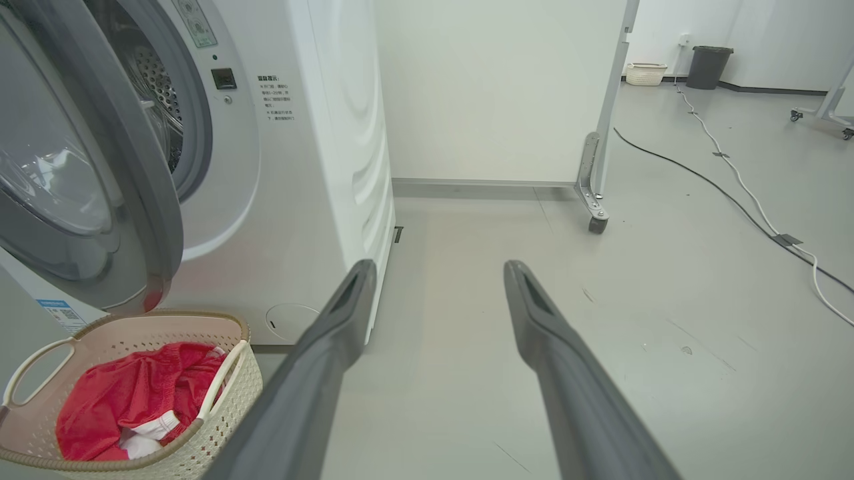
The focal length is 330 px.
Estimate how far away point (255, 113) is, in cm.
33.3
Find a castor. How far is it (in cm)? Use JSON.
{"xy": [594, 219], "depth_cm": 86.5}
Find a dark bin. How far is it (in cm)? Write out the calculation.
Location: (706, 66)
Edges: (691, 63), (723, 70)
Size in the image = sqrt((723 - 691)^2 + (70 - 63)^2) = 33 px
True size ≈ 22.4 cm
Distance = focal length * true size / size in the image = 330 * 22.4 / 33 = 224.0 cm
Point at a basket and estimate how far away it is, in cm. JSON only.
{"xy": [227, 393], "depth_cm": 39.1}
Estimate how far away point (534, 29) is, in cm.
73.6
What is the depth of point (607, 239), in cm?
86.6
